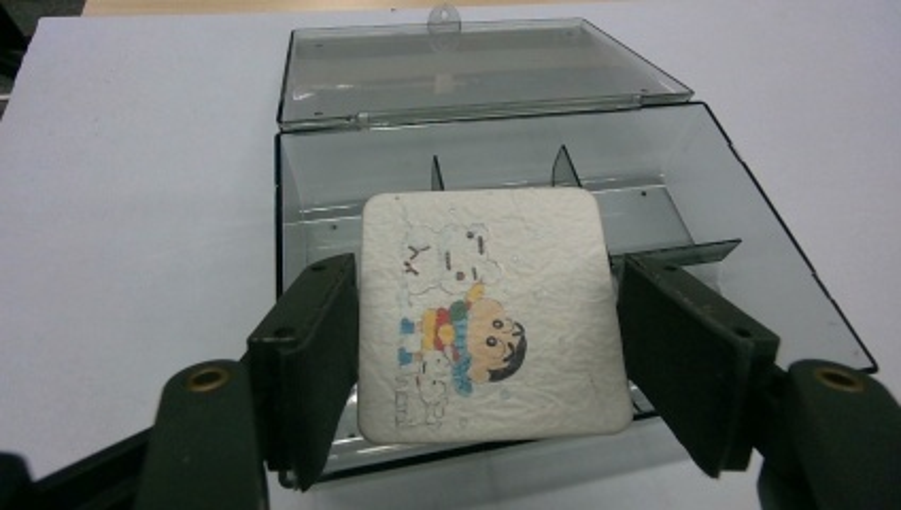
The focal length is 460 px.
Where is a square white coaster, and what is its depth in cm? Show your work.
Location: (491, 347)
Opposite edges: (487, 192), (495, 438)
Size in the image = √((495 − 487)² + (438 − 192)²) = 246 px
Real size ≈ 5.1 cm
Depth = focal length × real size ÷ size in the image = 460 × 5.1 ÷ 246 = 9.5 cm
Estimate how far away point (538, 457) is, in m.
0.167
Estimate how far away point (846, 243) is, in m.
0.235
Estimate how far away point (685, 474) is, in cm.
17.0
